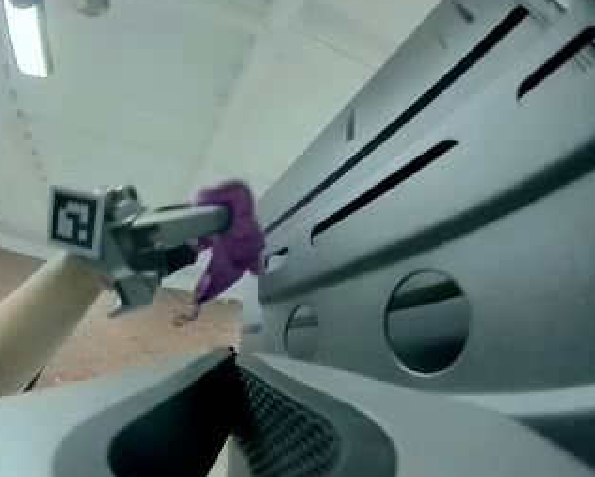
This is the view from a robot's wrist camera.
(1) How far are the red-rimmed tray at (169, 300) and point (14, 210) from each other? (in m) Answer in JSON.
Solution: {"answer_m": null}
(2) Compare point (354, 104) with point (160, 140): which one is closer to the camera? Answer in JSON.
Solution: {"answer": "point (354, 104)"}
(3) Give me the depth of point (145, 44). (in m) Answer in JSON.
Solution: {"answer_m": 1.16}
